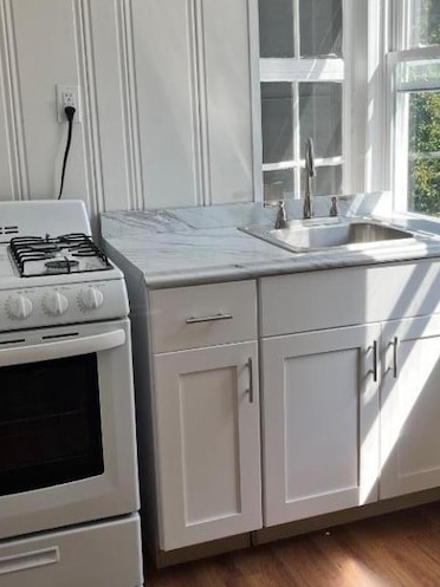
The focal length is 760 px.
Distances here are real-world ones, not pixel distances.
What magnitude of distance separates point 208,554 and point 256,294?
81 centimetres

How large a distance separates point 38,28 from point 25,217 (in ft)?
1.94

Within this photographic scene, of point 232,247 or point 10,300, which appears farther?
point 232,247

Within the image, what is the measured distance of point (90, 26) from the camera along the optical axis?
2403mm

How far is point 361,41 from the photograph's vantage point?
2.92 m

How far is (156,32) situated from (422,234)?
3.59 ft

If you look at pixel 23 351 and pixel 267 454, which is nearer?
pixel 23 351

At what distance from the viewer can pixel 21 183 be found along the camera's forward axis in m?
2.43

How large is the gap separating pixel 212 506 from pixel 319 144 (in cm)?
148

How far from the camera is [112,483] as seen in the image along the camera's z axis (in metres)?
1.99

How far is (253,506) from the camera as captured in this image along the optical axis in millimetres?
2199

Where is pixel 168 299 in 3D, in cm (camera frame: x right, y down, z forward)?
(-13, 1, 199)

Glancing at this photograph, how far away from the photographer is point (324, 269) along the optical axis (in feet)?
6.94

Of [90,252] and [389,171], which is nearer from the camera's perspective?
[90,252]

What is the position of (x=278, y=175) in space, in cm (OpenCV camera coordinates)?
(22, -45, 284)

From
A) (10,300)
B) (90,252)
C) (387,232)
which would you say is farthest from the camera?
(387,232)

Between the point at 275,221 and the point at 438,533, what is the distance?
1171mm

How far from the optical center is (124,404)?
6.45 ft

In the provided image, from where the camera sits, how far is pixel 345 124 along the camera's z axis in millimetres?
2970

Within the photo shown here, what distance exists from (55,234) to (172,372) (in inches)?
25.4

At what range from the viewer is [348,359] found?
7.26 feet

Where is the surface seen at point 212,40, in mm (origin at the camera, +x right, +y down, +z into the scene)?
(-26, -862, 2552)

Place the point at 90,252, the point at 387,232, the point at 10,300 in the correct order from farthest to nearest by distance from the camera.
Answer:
the point at 387,232
the point at 90,252
the point at 10,300
